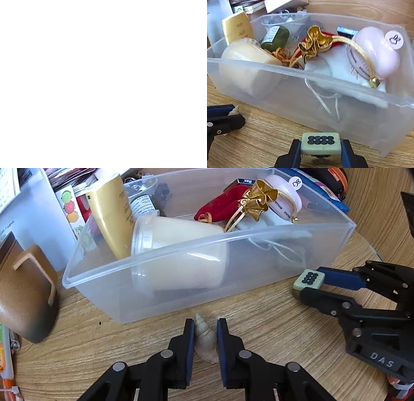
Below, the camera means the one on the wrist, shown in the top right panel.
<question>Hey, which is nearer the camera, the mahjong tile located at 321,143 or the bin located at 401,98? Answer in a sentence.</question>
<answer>Between the mahjong tile located at 321,143 and the bin located at 401,98, the one closer to the camera is the bin.</answer>
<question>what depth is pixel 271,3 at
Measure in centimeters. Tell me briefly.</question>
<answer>Pixel 271,3 lies at roughly 26.9 cm from the camera.</answer>
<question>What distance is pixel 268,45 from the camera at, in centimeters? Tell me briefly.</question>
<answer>The camera is separated from pixel 268,45 by 21.6 cm.</answer>
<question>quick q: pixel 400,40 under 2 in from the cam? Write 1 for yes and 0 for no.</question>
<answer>0</answer>
